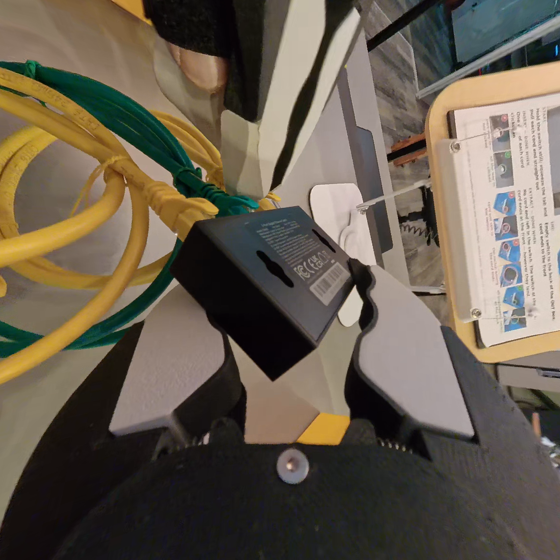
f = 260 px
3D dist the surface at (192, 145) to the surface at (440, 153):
0.277 metres
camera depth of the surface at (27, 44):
0.181 metres
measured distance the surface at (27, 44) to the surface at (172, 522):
0.277 metres
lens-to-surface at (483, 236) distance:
0.304 metres
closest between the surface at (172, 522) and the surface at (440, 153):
The surface at (172, 522)
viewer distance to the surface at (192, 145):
0.160 metres
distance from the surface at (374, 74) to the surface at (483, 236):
2.860 metres
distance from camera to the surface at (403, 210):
2.688 metres
